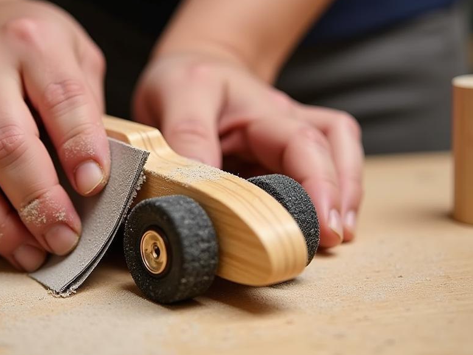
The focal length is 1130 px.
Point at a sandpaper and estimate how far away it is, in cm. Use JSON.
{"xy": [94, 220], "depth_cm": 47.9}
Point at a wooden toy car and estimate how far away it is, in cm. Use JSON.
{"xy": [210, 223], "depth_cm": 43.4}
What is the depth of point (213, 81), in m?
0.536
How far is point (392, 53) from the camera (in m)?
0.714
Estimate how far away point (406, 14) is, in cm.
70.9
